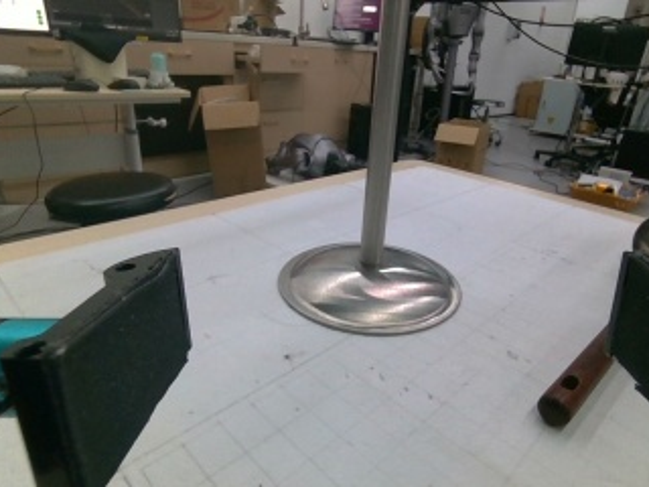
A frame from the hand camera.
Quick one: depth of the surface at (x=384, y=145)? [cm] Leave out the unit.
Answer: 31.7
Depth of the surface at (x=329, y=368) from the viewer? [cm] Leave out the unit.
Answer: 26.8
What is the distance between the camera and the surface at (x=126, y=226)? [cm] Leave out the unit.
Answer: 46.3
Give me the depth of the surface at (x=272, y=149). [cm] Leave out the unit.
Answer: 294.0
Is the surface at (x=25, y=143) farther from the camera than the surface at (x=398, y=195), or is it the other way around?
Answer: surface at (x=25, y=143)
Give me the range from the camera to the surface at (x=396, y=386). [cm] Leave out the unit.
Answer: 25.5
